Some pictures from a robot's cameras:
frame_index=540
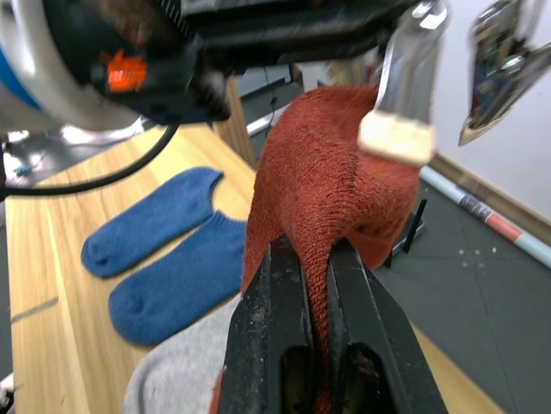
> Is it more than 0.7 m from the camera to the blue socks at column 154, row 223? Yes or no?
no
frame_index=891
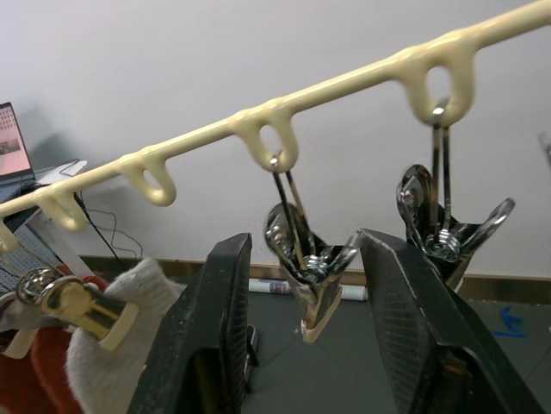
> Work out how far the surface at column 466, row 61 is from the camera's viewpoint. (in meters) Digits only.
0.085
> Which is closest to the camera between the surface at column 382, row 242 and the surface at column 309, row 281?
surface at column 382, row 242
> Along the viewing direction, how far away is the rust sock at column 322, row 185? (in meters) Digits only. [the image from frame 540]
0.077
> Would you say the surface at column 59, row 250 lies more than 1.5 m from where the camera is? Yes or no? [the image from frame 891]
no
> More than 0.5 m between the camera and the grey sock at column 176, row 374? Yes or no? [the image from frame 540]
no
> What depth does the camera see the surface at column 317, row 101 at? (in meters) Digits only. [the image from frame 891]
0.099
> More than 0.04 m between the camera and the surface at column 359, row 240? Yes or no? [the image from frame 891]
yes
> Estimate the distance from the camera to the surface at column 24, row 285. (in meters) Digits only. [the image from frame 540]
0.361
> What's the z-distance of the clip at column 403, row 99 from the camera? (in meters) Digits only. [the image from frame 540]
0.088
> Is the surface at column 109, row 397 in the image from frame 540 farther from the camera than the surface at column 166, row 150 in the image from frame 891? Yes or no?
yes
